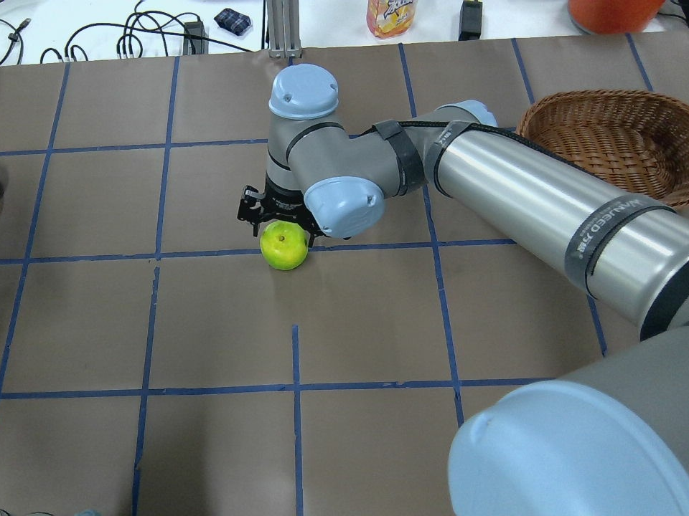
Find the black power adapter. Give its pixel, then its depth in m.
(471, 12), 1.180 m
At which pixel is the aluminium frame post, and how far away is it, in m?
(283, 26), 0.995 m
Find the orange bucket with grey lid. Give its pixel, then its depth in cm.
(607, 17), 109.5 cm
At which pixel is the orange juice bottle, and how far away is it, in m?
(386, 18), 1.146 m
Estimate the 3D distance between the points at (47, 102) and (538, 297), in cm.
102.2
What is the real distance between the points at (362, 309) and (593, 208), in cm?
50.1
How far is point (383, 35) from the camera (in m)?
1.165
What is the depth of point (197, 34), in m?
1.185
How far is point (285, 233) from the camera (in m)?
0.823
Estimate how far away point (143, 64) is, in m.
1.091
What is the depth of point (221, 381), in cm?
79.5
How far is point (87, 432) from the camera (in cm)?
77.3
